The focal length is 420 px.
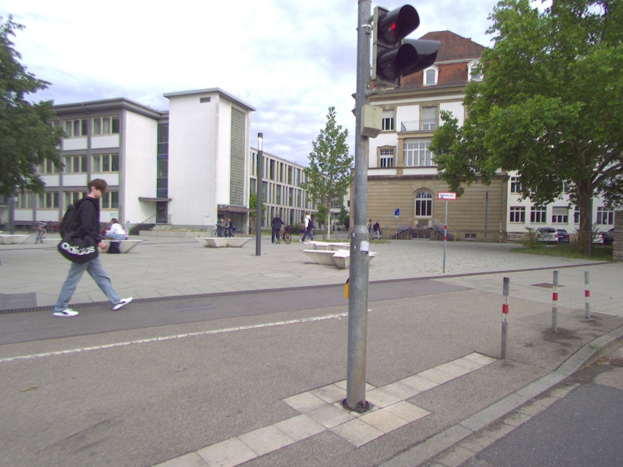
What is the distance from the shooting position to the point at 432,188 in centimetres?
3948

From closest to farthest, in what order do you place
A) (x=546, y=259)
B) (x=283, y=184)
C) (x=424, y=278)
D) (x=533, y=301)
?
(x=533, y=301) → (x=424, y=278) → (x=546, y=259) → (x=283, y=184)

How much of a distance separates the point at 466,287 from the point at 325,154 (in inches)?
844

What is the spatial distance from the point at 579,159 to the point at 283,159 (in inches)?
2201

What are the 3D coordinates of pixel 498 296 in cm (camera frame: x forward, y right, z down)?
(862, 388, 125)

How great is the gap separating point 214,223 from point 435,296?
32.0 metres

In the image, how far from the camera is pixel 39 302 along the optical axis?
6.73 meters

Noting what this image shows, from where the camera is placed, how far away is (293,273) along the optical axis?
11.1 meters

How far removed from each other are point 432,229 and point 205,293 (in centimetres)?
3300

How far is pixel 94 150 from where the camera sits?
1508 inches

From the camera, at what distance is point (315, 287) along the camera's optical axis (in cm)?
886

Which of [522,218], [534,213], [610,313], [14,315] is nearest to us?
[14,315]

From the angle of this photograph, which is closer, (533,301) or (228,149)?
(533,301)

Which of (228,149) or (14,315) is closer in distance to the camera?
(14,315)

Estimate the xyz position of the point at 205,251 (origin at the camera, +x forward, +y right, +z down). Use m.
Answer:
(16.28, -4.05, 0.65)

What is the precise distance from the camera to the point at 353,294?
27.1ft

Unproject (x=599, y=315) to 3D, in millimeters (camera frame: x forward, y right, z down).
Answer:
(6917, 4822, 1328)

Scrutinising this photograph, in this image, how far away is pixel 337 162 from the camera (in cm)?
2891

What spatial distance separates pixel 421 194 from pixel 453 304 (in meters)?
34.0

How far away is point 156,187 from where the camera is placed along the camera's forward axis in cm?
4099

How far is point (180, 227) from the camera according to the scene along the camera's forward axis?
39.7m

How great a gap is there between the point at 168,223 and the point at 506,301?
1438 inches

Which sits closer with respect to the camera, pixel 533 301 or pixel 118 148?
pixel 533 301
